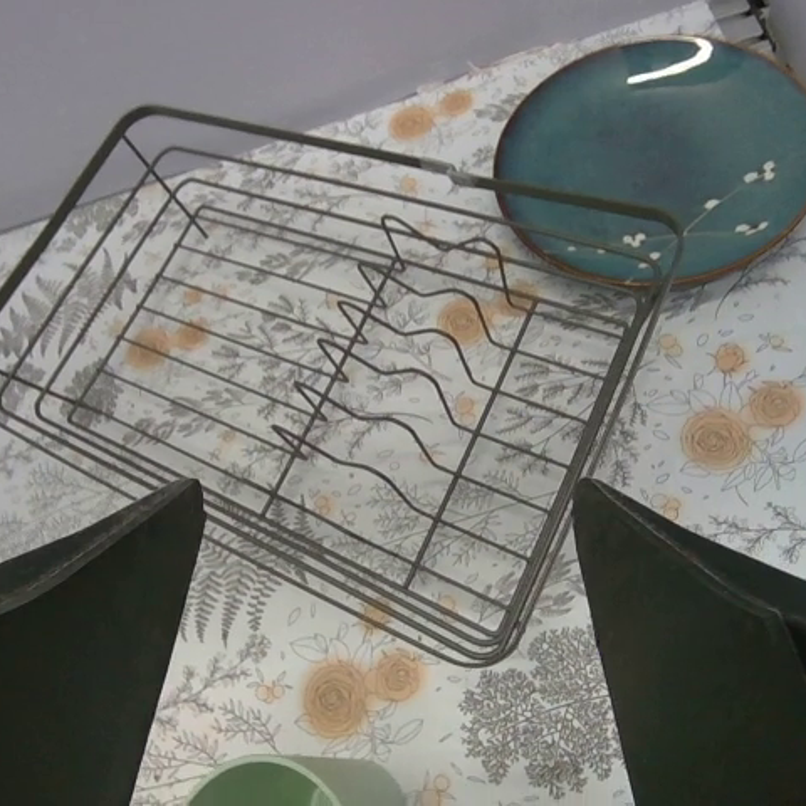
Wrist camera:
If the image gets a direction arrow showing which way the pale green cup must move to reach the gripper, does it point left or right?
A: right
B: left
A

To find the pale green cup in a copy of this photo flipped top-to-bottom, should you look on the right or left?
A: left
B: right
A

